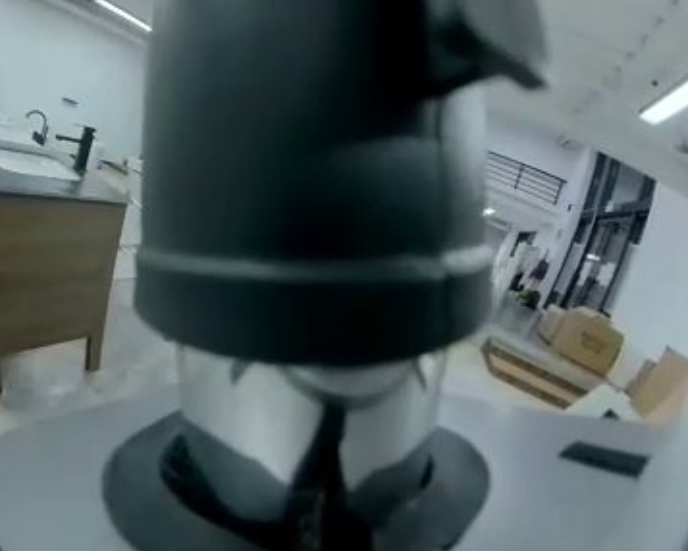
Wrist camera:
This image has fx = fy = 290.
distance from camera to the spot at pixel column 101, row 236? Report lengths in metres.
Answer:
0.73 meters
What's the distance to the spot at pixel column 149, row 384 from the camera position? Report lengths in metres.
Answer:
1.04 meters
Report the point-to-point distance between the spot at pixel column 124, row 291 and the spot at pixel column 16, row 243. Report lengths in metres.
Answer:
1.10 meters
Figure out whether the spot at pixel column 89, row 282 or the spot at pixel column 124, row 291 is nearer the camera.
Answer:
The spot at pixel column 89, row 282
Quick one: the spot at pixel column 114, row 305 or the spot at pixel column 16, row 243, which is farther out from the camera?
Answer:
The spot at pixel column 114, row 305
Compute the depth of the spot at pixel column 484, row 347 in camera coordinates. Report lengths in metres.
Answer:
3.36 meters
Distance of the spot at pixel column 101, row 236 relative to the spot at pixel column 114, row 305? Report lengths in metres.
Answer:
0.82 meters
